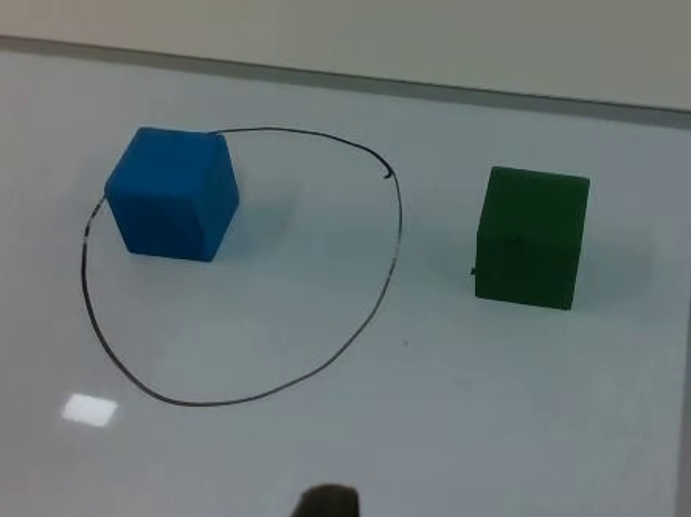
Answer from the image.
How much is the distance from pixel x=67, y=188 to pixel x=420, y=258? (Unit: centimeters) Roughly is fine.
Answer: Around 22 centimetres
Work out how far the green cube is from the camera's viewpoint. (Unit: centimeters) Roughly is fine.
Answer: Around 44 centimetres
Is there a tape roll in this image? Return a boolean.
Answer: False
ok so pixel x=294, y=468 and pixel x=292, y=208, which one is further away from the camera in this shot
Answer: Pixel x=292, y=208
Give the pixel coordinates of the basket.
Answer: Not in the image
